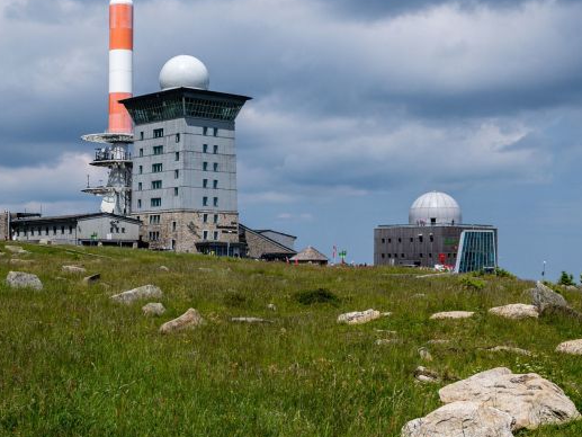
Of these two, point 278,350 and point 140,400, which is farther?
point 278,350

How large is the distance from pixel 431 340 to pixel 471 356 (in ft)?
4.25

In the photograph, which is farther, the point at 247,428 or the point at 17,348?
the point at 17,348

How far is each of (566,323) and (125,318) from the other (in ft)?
29.5

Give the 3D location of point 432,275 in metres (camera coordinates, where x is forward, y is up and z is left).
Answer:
(36.60, -2.60, -6.52)

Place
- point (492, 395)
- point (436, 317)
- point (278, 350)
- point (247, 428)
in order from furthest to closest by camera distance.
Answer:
point (436, 317) > point (278, 350) > point (492, 395) > point (247, 428)

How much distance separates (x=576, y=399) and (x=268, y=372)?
14.3 ft

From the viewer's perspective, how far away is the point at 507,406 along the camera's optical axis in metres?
10.5

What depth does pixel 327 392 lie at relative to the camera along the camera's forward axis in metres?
10.8

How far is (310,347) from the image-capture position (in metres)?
13.8

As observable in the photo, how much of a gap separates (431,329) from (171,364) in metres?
6.42

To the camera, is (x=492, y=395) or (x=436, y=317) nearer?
(x=492, y=395)

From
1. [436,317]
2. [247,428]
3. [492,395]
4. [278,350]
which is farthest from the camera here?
[436,317]

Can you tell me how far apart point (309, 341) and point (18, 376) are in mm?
5500

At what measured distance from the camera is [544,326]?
16073 millimetres

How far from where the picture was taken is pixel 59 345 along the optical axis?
12191 mm

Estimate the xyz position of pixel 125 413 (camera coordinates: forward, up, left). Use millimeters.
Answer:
(9168, -2298, 1957)

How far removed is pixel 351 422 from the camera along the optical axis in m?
9.61

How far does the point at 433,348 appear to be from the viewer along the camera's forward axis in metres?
14.1

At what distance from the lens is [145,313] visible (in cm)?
1685

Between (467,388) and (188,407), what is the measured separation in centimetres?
401

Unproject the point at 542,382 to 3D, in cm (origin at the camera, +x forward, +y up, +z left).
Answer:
(1120, -227, -348)

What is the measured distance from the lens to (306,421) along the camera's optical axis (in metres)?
9.46
